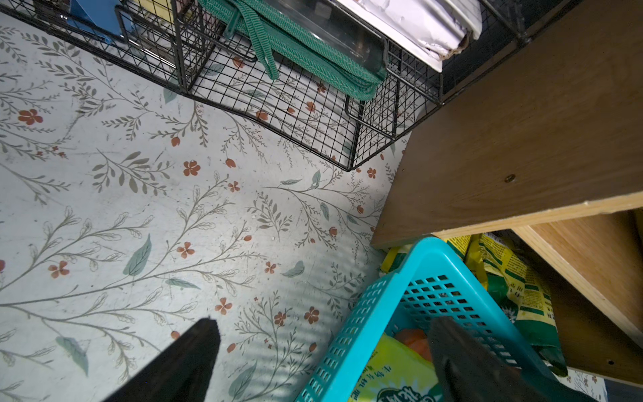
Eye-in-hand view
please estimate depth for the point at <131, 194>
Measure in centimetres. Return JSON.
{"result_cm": 21.2}

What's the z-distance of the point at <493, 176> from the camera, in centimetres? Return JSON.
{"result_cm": 19.2}

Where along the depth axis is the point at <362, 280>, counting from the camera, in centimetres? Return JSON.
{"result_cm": 28.9}

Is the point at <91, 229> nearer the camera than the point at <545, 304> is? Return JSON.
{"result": true}

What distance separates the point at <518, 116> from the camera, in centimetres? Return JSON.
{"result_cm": 20.2}

